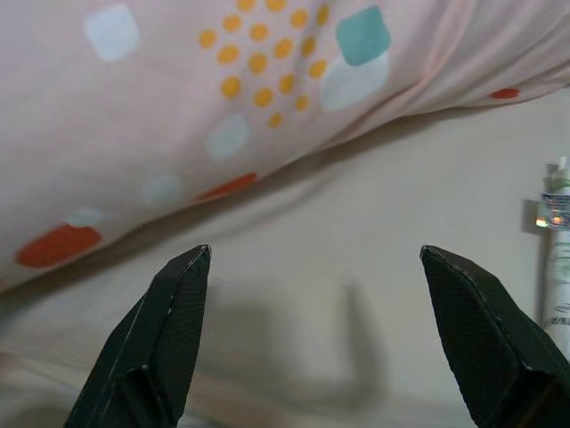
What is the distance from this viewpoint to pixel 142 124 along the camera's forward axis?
11.8 cm

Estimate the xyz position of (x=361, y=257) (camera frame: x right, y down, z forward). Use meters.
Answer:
(0.040, 0.027, 0.192)

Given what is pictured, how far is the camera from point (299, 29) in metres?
0.131

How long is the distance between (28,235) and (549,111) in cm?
29.6

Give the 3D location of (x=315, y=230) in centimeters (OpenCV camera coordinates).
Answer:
(1.6, 1.4, 20.4)

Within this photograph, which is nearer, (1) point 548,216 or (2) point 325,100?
(2) point 325,100

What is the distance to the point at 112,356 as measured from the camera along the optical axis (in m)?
0.067

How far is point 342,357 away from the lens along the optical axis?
166 millimetres

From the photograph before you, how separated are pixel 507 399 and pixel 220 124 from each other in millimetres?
114

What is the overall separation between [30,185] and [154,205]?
42 mm

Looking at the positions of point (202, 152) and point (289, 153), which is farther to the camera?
point (289, 153)

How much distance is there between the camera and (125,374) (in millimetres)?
63

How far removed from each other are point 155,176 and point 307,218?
0.329 feet

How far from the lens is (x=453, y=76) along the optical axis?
6.97 inches

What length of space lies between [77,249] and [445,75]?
19.0cm

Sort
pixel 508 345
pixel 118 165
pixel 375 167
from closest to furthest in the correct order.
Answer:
1. pixel 508 345
2. pixel 118 165
3. pixel 375 167

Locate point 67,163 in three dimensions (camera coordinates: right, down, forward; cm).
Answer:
(-7.2, -1.4, 11.5)

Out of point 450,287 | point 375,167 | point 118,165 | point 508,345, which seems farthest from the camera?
point 375,167

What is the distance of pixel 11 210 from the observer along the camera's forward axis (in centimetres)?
11.8

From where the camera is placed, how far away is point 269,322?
0.580ft

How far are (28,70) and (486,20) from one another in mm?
178

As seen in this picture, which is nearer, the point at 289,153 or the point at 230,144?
the point at 230,144

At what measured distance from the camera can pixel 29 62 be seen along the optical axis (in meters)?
0.103
